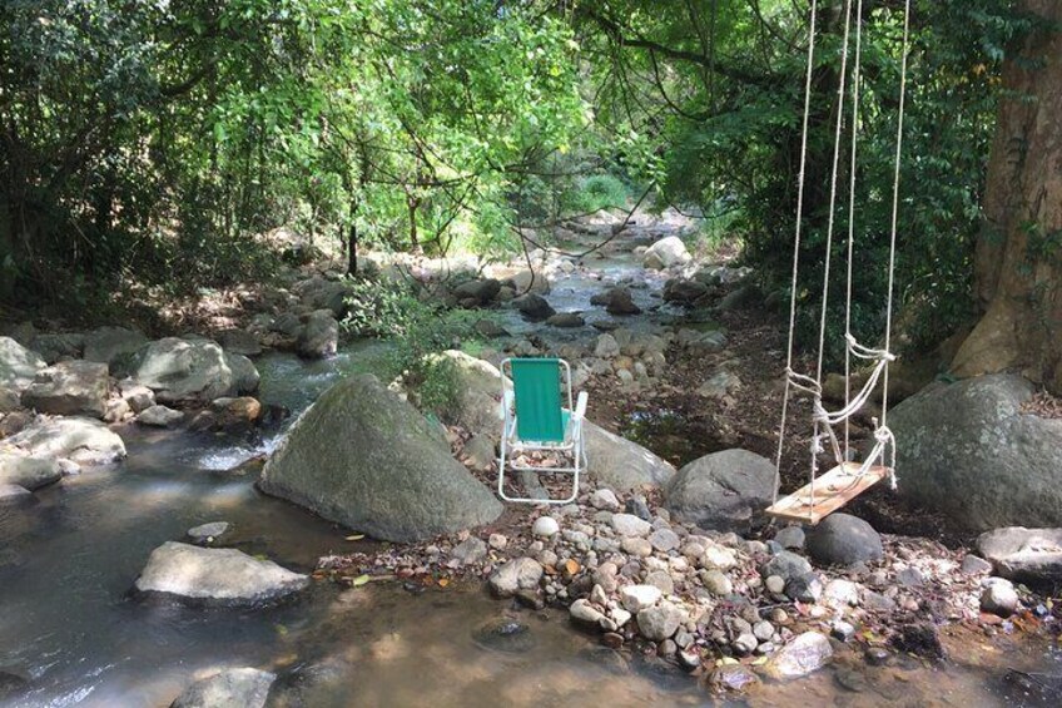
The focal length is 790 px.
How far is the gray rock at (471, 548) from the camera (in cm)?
473.4
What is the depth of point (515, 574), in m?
4.457
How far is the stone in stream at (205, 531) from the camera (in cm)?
515.2
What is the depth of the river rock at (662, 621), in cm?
396.5
